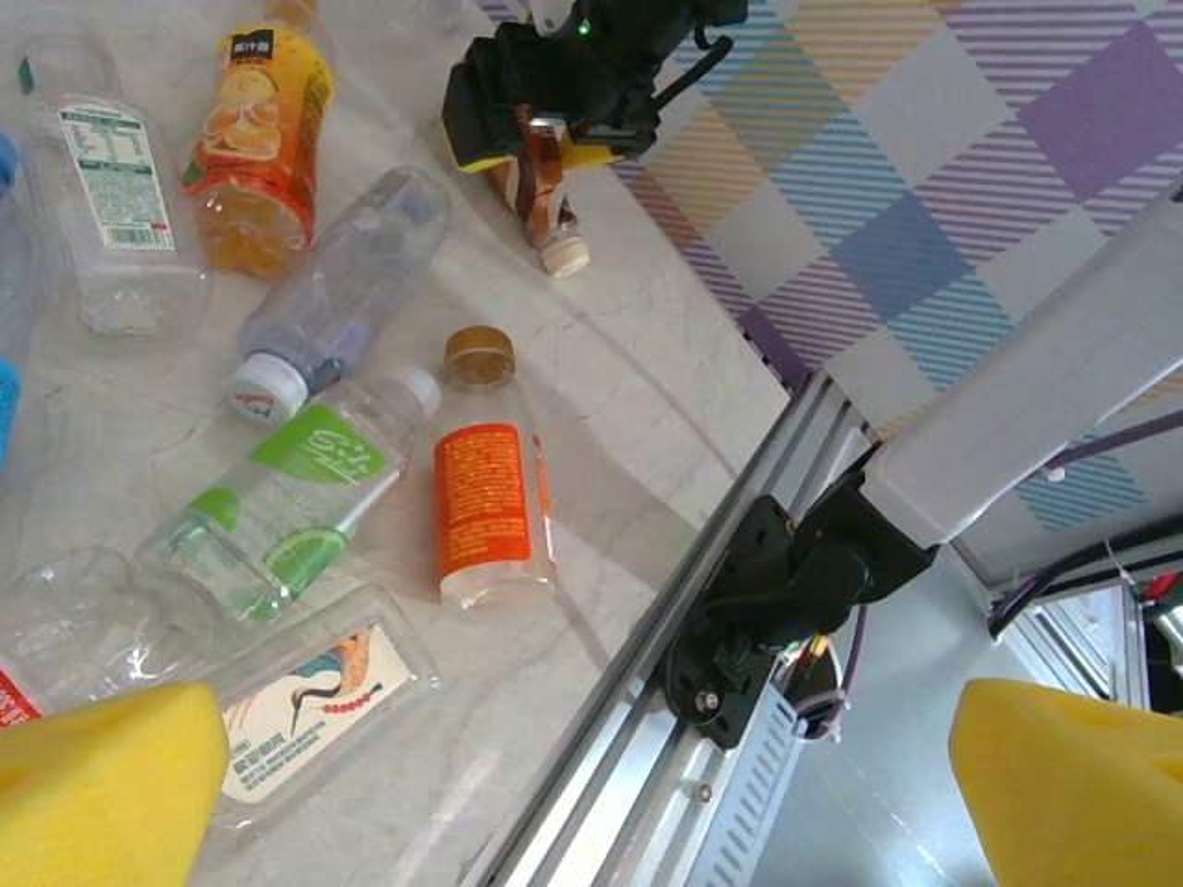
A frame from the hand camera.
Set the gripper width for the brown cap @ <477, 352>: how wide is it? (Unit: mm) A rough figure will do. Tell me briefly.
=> The brown cap @ <477, 352> is roughly 38 mm across.
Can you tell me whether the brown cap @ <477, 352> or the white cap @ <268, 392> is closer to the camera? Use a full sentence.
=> Between the brown cap @ <477, 352> and the white cap @ <268, 392>, the lens is nearest to the white cap.
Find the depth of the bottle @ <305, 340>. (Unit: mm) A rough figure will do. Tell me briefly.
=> The bottle @ <305, 340> appears at a camera distance of 338 mm.
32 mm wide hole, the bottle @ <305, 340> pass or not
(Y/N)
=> N
